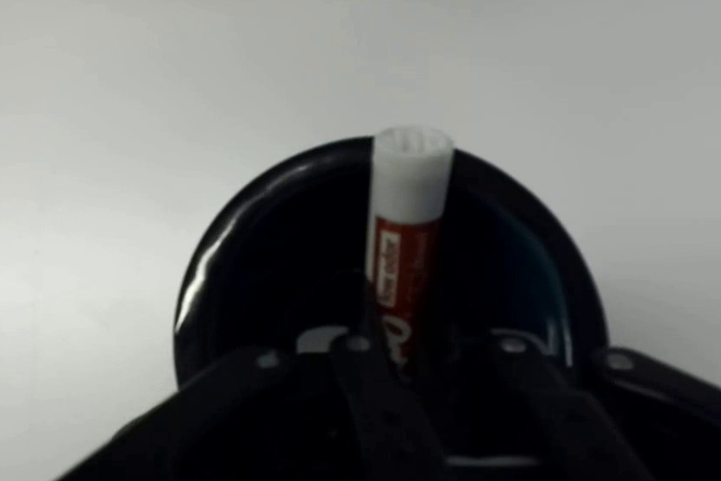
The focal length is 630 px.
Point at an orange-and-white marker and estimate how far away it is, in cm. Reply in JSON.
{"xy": [413, 149], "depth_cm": 14.7}
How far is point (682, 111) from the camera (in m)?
0.25
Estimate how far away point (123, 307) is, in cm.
25.4
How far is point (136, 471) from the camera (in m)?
0.09
